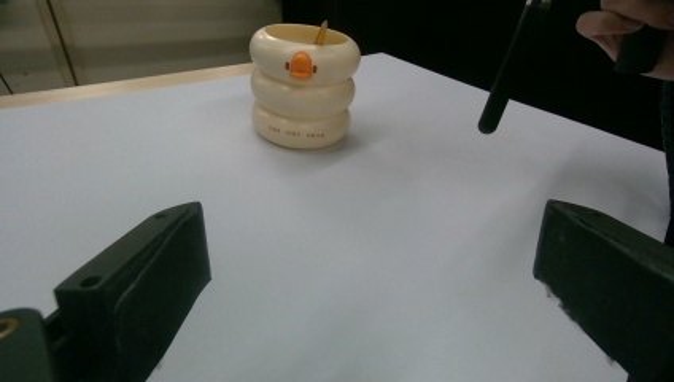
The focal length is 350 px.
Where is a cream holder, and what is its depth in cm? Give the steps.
Location: (302, 86)
Edges: (251, 85), (353, 85)
Size in pixels = 353 - 251 = 102 px
True size ≈ 9.6 cm
Depth = focal length * true size / size in pixels = 350 * 9.6 / 102 = 32.9 cm
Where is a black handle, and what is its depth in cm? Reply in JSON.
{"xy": [643, 43], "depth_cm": 24.1}
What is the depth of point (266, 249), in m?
0.231
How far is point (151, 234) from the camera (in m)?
0.070
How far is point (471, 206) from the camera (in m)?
0.301
